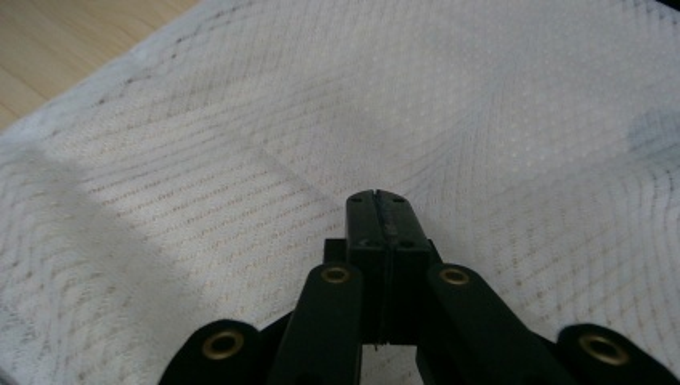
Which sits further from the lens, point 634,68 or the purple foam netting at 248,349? Purple foam netting not found
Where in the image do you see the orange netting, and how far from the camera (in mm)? Orange netting not found
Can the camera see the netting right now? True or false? True
